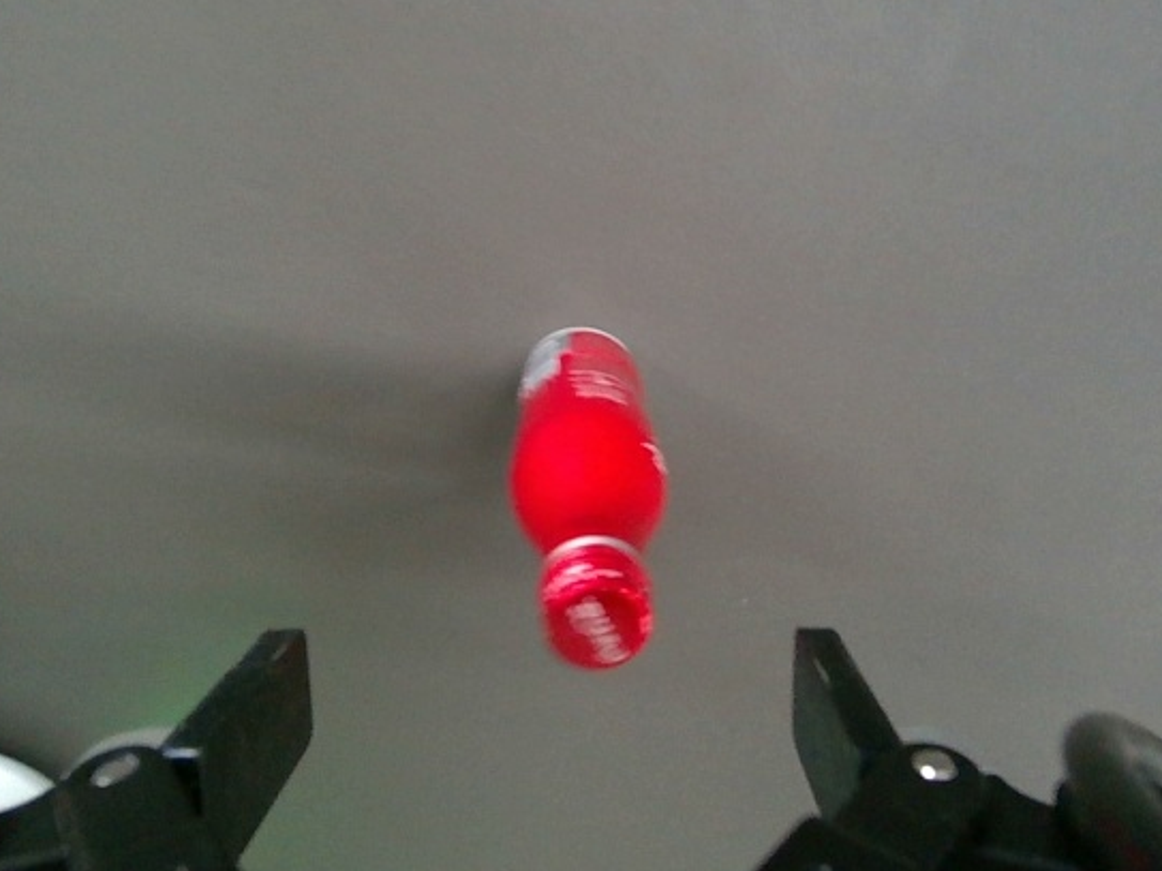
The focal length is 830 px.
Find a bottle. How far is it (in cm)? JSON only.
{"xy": [587, 478], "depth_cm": 24.7}
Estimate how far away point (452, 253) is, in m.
0.356
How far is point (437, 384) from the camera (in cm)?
37.2
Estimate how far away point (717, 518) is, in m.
0.399
